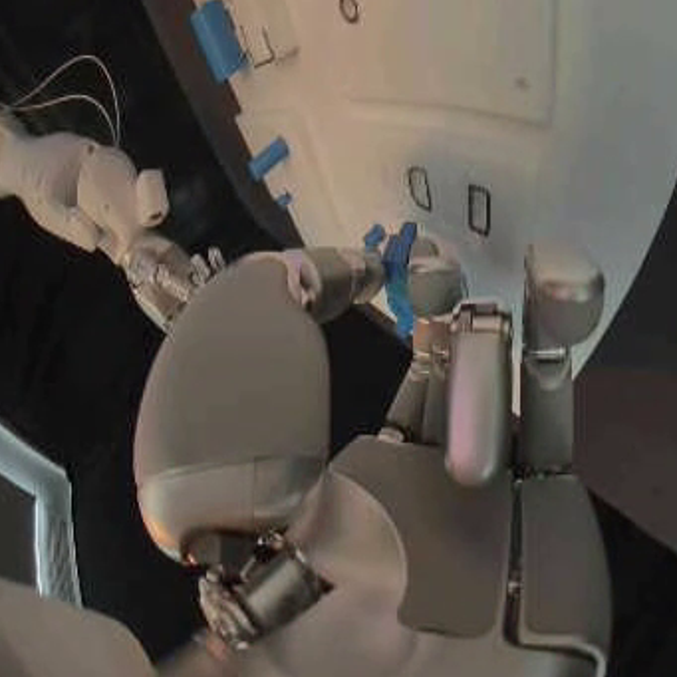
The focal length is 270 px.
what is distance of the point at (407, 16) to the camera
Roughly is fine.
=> 7 cm
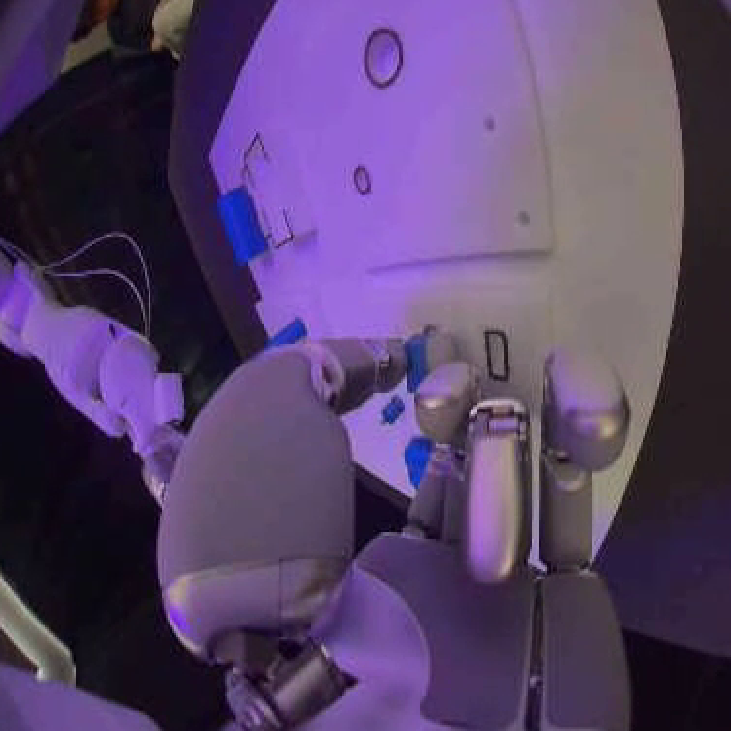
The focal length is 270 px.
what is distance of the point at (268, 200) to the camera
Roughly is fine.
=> 19 cm
